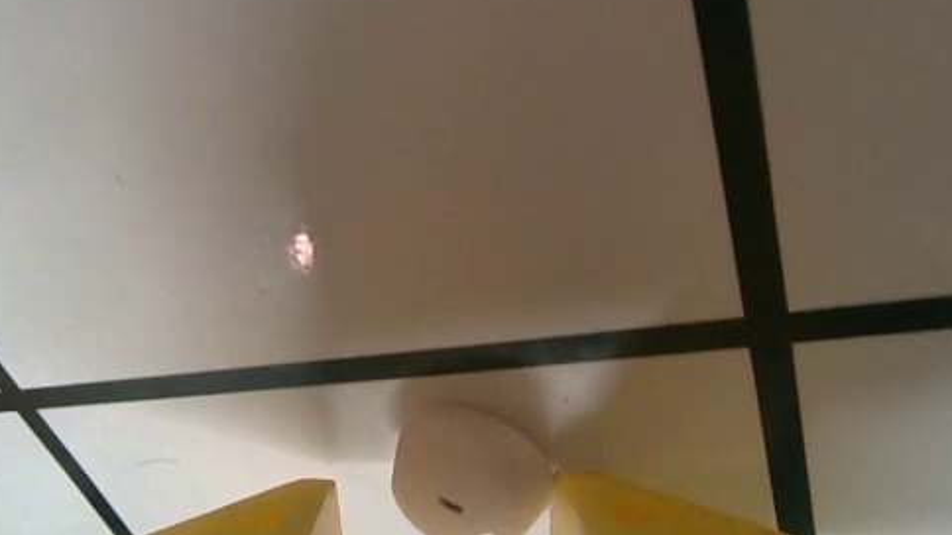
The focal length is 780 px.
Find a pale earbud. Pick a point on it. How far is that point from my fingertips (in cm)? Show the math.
Where the fingertips would meet: at (443, 517), depth: about 9.3 cm
Pale earbud: at (473, 478), depth: about 8.8 cm
Forward = object depth - fingertip depth = 8.8 - 9.3 = -0.5 cm
Right of the fingertips: about 0.3 cm
Down from the fingertips: about -0.6 cm
Distance = sqrt(forward^2 + right^2 + down^2) = sqrt((-0.5)^2 + 0.3^2 + (-0.6)^2) = 0.8 cm
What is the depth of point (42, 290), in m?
0.097
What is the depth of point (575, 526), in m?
0.079
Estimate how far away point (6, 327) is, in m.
0.102
